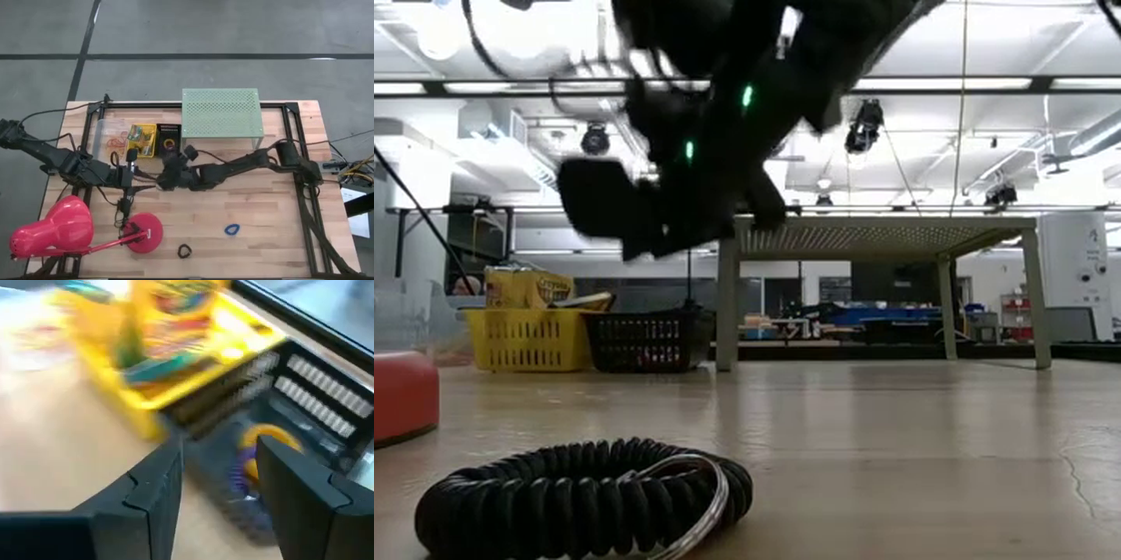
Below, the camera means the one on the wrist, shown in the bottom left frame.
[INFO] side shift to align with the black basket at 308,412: 8.9 centimetres to the right
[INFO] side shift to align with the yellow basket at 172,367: 2.8 centimetres to the left
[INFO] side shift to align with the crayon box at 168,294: 3.2 centimetres to the left
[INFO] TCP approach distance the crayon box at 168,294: 12.6 centimetres
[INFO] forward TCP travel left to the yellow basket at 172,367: 9.8 centimetres
